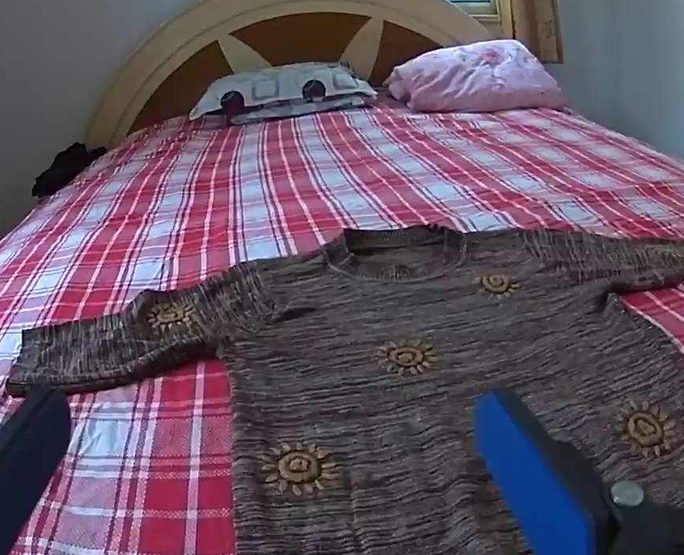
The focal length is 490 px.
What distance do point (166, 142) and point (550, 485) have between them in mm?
1597

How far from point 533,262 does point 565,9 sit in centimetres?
199.0

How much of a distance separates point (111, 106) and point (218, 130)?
65.0 centimetres

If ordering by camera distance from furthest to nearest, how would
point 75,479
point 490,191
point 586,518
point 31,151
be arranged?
point 31,151 → point 490,191 → point 75,479 → point 586,518

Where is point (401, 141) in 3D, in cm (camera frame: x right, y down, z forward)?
(15.6, -34.0, 119.0)

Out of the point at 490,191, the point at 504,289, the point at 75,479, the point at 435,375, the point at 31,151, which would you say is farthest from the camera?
the point at 31,151

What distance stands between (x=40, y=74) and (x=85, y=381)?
1.920 meters

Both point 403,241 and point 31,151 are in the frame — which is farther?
point 31,151

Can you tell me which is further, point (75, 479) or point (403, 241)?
point (403, 241)

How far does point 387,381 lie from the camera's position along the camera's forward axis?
43.0cm

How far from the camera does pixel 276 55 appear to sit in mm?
1804

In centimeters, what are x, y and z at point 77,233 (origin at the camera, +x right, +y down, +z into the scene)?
(-49.6, -8.1, 81.7)

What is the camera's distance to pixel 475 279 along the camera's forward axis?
0.556 metres

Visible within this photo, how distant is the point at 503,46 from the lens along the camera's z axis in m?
1.652

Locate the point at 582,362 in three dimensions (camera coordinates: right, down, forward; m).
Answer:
(0.228, 0.080, 0.413)

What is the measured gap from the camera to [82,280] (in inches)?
25.40

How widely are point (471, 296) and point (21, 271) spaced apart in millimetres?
699

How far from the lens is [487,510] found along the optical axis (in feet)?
0.969

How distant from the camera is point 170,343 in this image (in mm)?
508

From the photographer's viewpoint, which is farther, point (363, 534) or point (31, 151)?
point (31, 151)

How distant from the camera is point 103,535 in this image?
289 millimetres

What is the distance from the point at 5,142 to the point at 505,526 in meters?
2.362

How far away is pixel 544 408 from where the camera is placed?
373mm
